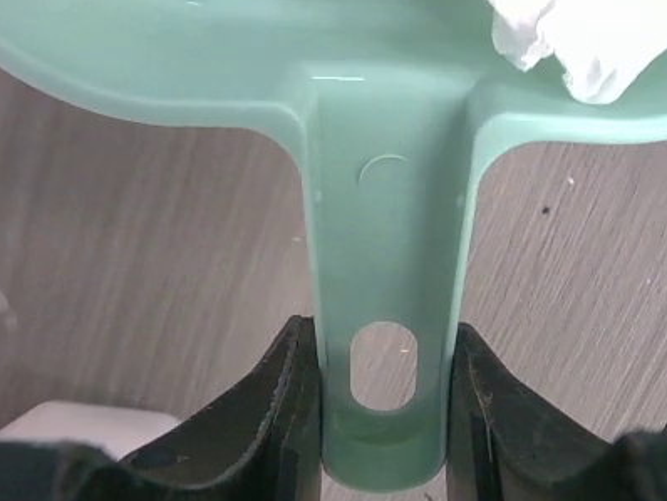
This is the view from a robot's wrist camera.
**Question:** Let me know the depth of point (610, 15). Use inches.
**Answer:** 3.6 in

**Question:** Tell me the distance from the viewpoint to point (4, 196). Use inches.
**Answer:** 12.6 in

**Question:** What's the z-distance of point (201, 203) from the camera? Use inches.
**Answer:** 12.9 in

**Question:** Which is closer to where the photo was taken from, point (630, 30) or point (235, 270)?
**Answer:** Point (630, 30)

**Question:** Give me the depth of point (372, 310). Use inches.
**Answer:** 4.6 in

